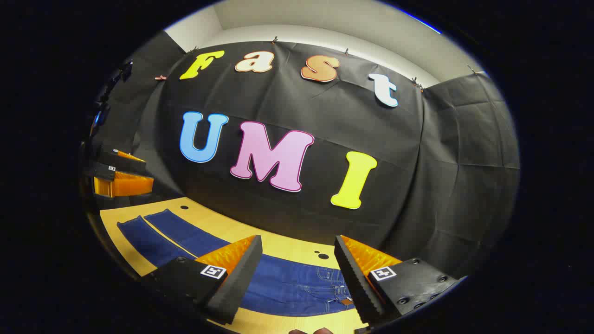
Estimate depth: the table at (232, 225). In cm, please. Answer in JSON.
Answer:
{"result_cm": 71.7}
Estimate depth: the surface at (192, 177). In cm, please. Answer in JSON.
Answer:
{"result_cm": 72.2}
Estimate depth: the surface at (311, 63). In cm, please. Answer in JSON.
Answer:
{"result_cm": 59.2}
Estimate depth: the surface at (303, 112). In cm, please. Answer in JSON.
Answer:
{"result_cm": 62.7}
